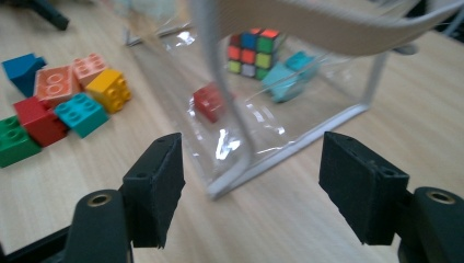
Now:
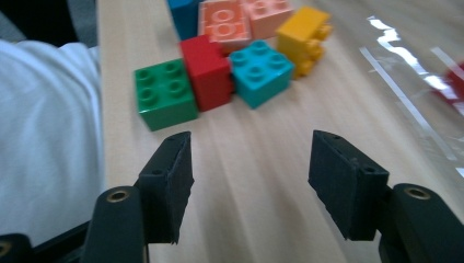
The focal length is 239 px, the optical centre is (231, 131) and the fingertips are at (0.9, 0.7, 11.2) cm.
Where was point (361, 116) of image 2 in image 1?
[152, 130]
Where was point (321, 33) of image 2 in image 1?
[118, 84]
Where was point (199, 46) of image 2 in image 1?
[29, 105]
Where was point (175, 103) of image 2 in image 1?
[14, 145]
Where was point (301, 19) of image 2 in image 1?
[102, 78]
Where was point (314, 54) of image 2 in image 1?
[114, 98]
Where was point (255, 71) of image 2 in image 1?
[72, 115]
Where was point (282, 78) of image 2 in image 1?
[96, 115]
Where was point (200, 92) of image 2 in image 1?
[34, 134]
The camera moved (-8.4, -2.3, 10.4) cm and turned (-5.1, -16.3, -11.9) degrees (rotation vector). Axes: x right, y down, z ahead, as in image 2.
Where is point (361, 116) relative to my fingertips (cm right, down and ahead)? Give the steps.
Same point in image 1: (152, 130)
Lens distortion: small
Without the rotation = (152, 130) rotated by (5.1, 16.3, 11.9) degrees = (226, 101)
Parallax in x = 226 - 361 = -135 px
Pixels from centre = 226 - 231 = -5 px
Depth = (focal length * move right - pixels from centre * move ahead) / parallax = (239 * (-8.4) - (-5) * 10.4) / (-135) = (-2007.6 - (-52)) / (-135) = -1955.6 / (-135) = 14.5 cm
Right of the camera = (x - centre x) * depth / focal length = (361 - 231) * 14.5 / 239 = 7.9 cm
Down from the camera = (y - centre y) * depth / focal length = (116 - 131) * 14.5 / 239 = -0.9 cm
Offset = (right, down, depth) - fingertips = (7.9, -0.9, 14.5) - (0.9, 0.7, 11.2) = (7.0, -1.6, 3.3) cm
Between the fingers? no
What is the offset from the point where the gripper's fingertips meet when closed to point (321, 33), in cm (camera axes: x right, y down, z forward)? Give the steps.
Same point in image 1: (118, 84)
Lens distortion: small
Without the rotation = (118, 84) rotated by (5.1, 16.3, 11.9) degrees = (204, 52)
Parallax in x = 204 - 321 = -117 px
Pixels from centre = 204 - 231 = -27 px
Depth = (focal length * move right - pixels from centre * move ahead) / parallax = (239 * (-8.4) - (-27) * 10.4) / (-117) = (-2007.6 - (-280.8)) / (-117) = -1726.8 / (-117) = 14.8 cm
Right of the camera = (x - centre x) * depth / focal length = (321 - 231) * 14.8 / 239 = 5.6 cm
Down from the camera = (y - centre y) * depth / focal length = (33 - 131) * 14.8 / 239 = -6.1 cm
Offset = (right, down, depth) - fingertips = (5.6, -6.1, 14.8) - (0.9, 0.7, 11.2) = (4.7, -6.8, 3.6) cm
Between the fingers? no
